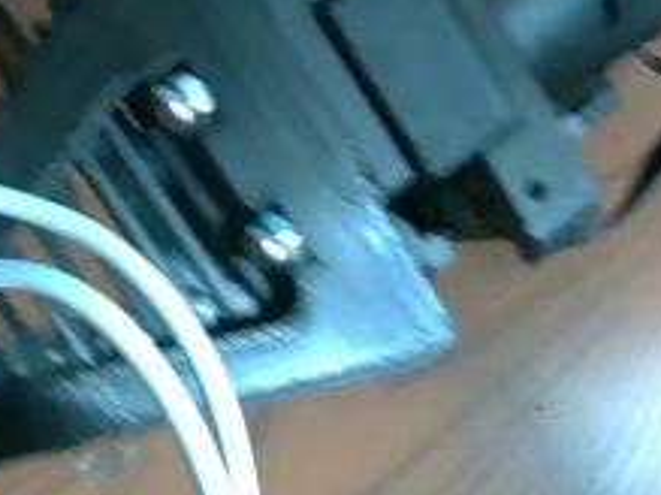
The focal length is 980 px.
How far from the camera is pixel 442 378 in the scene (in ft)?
1.44

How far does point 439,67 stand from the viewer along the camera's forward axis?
0.13 metres

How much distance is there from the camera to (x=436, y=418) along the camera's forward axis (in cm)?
42.8

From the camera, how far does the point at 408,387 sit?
42.5 centimetres

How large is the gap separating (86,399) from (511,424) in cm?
34.2

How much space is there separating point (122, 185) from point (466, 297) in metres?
0.35

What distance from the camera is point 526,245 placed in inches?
5.23

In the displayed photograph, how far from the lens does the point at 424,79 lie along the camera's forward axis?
127 mm

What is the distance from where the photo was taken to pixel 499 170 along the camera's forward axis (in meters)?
0.13

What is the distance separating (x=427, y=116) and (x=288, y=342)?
1.39 inches

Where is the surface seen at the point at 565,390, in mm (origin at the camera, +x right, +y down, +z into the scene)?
(113, 70, 488)

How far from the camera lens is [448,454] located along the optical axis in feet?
1.39

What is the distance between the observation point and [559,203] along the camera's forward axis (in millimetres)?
131

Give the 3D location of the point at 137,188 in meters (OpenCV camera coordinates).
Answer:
(-0.027, -0.008, 0.134)

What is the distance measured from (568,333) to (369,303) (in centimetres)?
39.3

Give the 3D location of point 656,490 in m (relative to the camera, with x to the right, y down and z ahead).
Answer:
(0.162, 0.122, 0.503)
